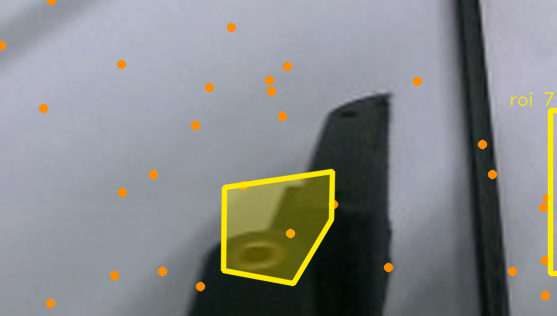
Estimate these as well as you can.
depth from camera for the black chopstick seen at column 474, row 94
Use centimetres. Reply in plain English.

The black chopstick seen at column 474, row 94 sits about 13.8 cm away.

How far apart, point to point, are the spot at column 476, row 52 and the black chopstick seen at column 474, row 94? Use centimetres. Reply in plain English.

Around 1.1 cm, point to point.

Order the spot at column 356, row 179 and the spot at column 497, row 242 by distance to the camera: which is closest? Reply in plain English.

The spot at column 356, row 179 is closer to the camera.

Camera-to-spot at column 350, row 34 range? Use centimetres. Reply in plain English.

15.1 cm or so.

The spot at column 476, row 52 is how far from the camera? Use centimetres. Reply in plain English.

Maybe 14.2 cm.

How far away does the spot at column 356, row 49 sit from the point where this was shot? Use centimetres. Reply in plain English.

Maybe 14.9 cm.

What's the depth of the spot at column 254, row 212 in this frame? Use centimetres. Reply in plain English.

It's 13.6 cm away.

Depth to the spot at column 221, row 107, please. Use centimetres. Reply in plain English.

I'd estimate 14.6 cm.

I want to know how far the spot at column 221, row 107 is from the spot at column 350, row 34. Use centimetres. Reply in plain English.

approx 3.4 cm

